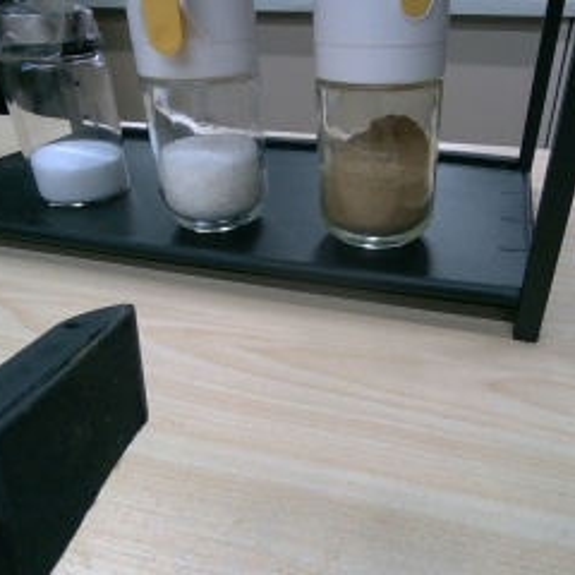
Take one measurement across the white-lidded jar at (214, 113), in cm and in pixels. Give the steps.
Physical size ≈ 5.5 cm
Edge pixels: (146, 118), (258, 111)
Apparent size = sqrt((258 - 146)^2 + (118 - 111)^2) = 112 px
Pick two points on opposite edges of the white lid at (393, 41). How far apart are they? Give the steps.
Physical size ≈ 5.5 cm
Edge pixels: (315, 41), (444, 41)
Apparent size = 444 - 315 = 129 px
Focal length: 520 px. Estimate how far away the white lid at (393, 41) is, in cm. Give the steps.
Depth = focal length * physical size / apparent size = 520 * 5.5 / 129 = 22.2 cm
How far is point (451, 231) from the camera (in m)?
0.288
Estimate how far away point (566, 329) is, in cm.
22.9
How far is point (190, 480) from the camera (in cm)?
15.9
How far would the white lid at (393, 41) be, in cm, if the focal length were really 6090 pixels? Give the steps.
Depth = focal length * physical size / apparent size = 6090 * 5.5 / 129 = 259.7 cm
